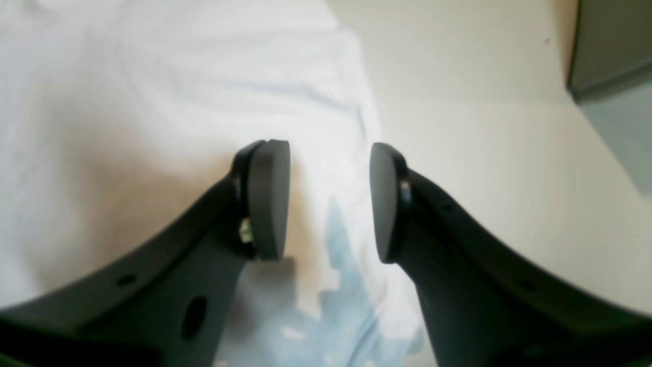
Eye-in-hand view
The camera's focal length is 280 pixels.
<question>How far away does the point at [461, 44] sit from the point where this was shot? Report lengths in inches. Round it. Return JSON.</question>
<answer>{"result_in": 9}</answer>
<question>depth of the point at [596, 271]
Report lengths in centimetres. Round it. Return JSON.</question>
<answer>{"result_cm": 22}</answer>
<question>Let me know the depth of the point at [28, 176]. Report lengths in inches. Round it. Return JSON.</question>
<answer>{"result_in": 6}</answer>
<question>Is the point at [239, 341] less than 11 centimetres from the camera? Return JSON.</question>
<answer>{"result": false}</answer>
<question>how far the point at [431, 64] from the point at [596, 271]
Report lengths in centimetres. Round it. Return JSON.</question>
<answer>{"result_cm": 21}</answer>
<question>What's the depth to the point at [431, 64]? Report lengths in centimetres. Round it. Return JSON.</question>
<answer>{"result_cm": 21}</answer>
